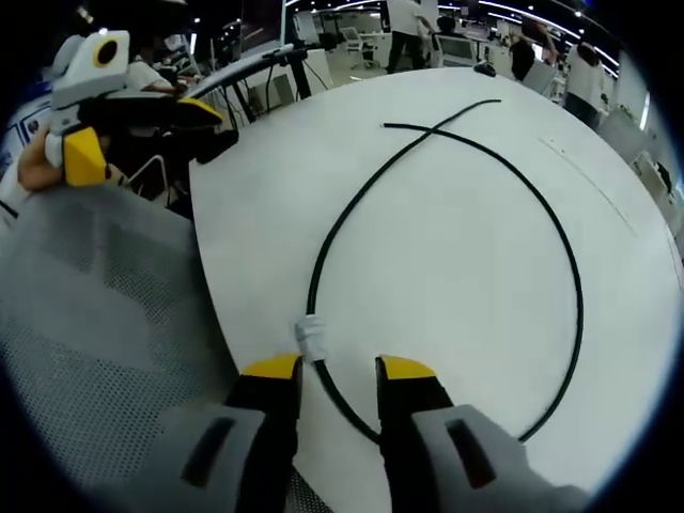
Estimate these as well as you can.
closest to cam between pixel (408, 291) and pixel (448, 180)?
1) pixel (448, 180) 2) pixel (408, 291)
=> 2
closest to cam between pixel (498, 171) and pixel (479, 307)?
1) pixel (479, 307) 2) pixel (498, 171)
=> 1
closest to cam between pixel (374, 275) and pixel (428, 121)?
1) pixel (374, 275) 2) pixel (428, 121)
=> 1
Give me the direct distance from pixel (408, 291) to pixel (498, 171).
1) 44.2 centimeters 2) 20.8 centimeters
=> 2
depth of pixel (394, 263)
1) 34.6 centimeters 2) 66.3 centimeters 3) 18.1 centimeters 4) 9.4 centimeters
=> 3
Can you measure pixel (479, 307) to pixel (374, 275)?
1) 6.2 centimeters 2) 3.0 centimeters 3) 4.3 centimeters 4) 8.9 centimeters
=> 4
Between pixel (394, 263) and pixel (448, 180), how far is it?
1) 51.4 centimeters 2) 12.6 centimeters 3) 25.5 centimeters
=> 2
